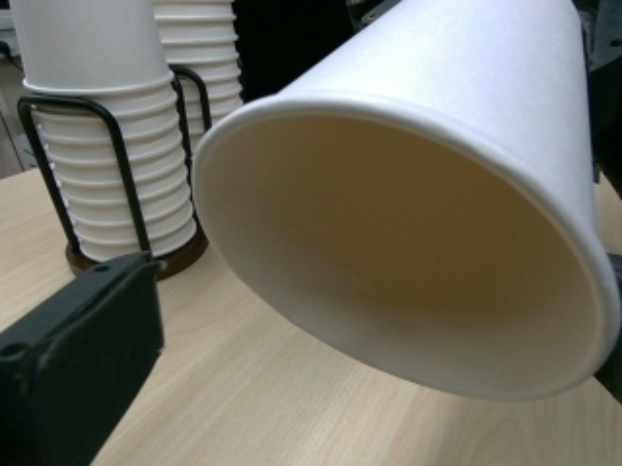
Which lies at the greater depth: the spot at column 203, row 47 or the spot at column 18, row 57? the spot at column 18, row 57
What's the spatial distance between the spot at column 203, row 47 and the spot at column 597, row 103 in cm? roughly 27 cm
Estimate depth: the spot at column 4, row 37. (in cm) roughly 135 cm
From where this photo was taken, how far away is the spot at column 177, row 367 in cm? roughly 24 cm
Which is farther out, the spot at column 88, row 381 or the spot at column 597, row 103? the spot at column 597, row 103
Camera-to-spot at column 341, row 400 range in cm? roughly 22 cm
